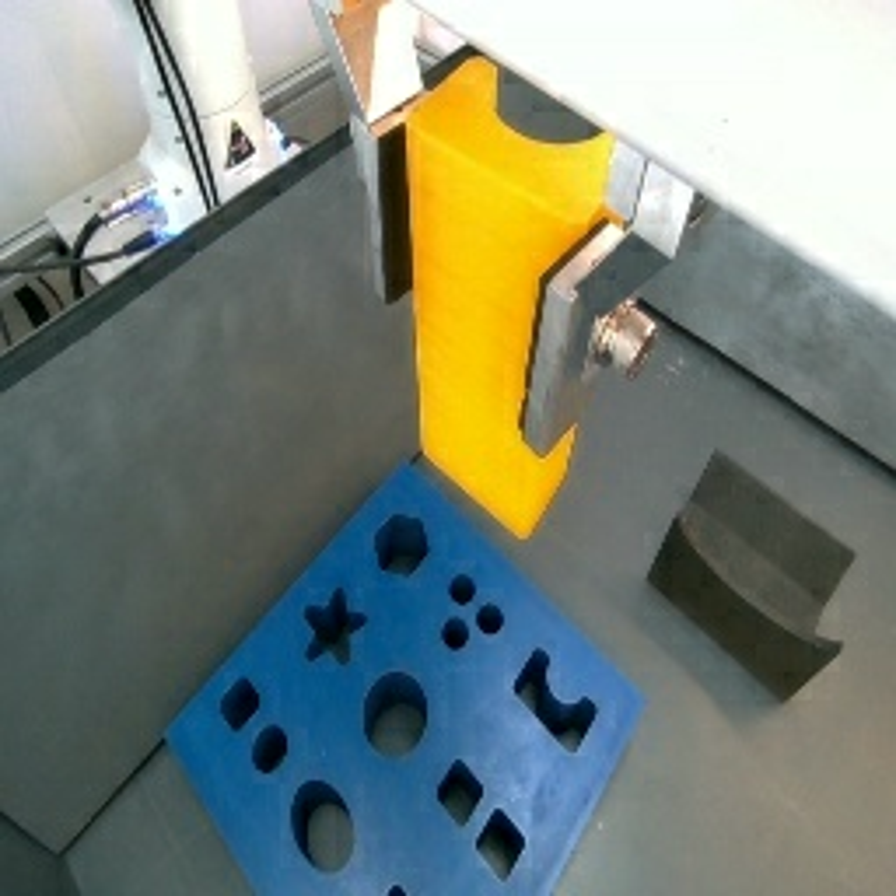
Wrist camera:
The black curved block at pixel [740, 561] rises 65 millimeters from the table.
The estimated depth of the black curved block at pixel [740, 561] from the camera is 462 millimeters.
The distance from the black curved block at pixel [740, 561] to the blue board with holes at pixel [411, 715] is 292 millimeters.
